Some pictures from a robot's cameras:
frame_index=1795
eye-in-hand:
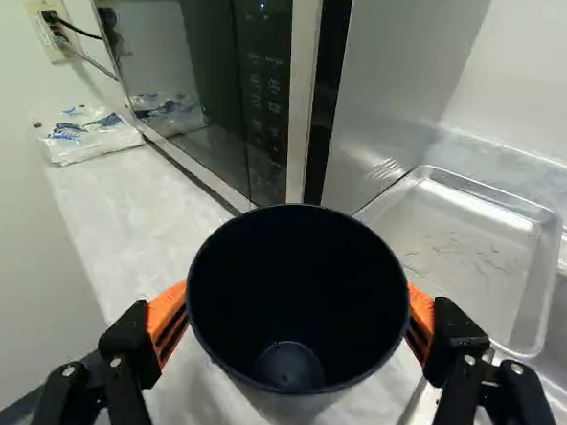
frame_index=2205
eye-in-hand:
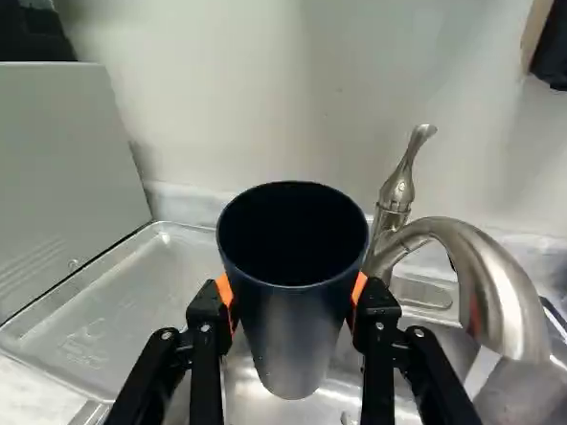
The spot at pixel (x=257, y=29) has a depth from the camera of 365 millimeters.
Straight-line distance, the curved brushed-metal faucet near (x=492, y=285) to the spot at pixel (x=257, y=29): 433 millimeters.
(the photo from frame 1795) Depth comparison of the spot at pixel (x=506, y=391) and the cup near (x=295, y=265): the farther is the cup near (x=295, y=265).
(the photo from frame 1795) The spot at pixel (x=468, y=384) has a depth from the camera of 86 millimeters.
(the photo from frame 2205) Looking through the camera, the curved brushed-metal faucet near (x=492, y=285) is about 144 millimeters away.
